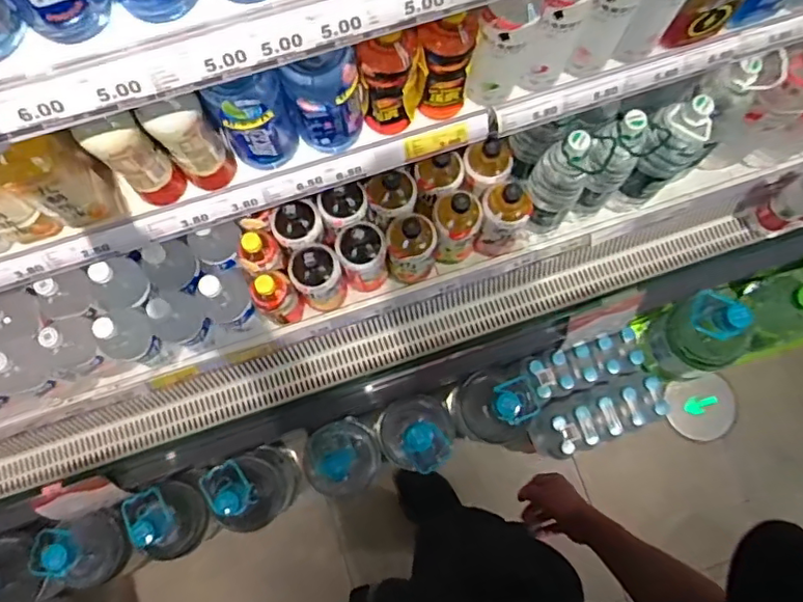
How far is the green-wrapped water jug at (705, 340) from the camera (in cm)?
127.0
